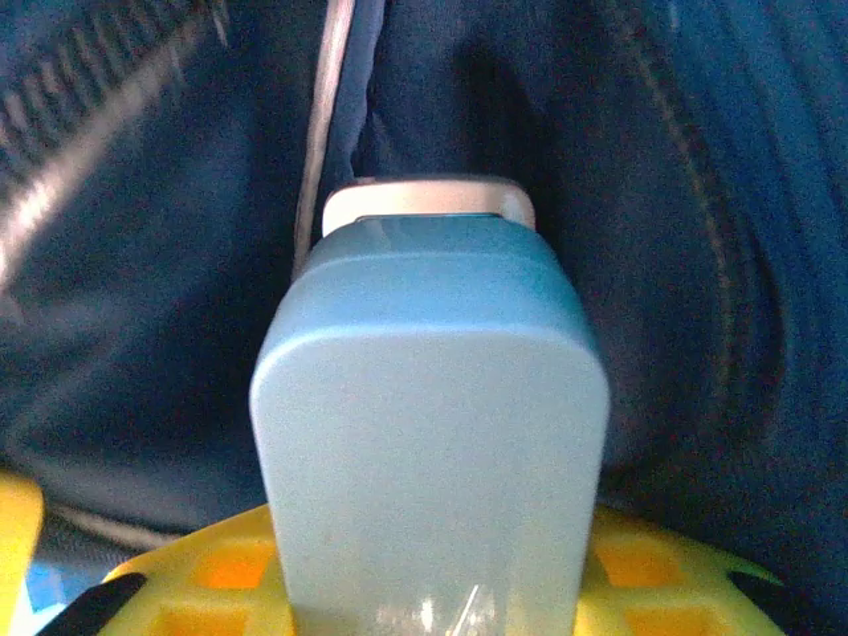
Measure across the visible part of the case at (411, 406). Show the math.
True size ≈ 3.3 cm
Edge pixels: (251, 406), (608, 406)
Apparent size = 608 - 251 = 357 px
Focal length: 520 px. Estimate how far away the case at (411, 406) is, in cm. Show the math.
Depth = focal length × true size / apparent size = 520 × 3.3 / 357 = 4.8 cm
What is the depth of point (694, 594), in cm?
5.7
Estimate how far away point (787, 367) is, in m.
0.062
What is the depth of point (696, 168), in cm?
6.2
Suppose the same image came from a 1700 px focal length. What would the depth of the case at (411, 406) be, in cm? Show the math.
Depth = focal length × true size / apparent size = 1700 × 3.3 / 357 = 15.7 cm
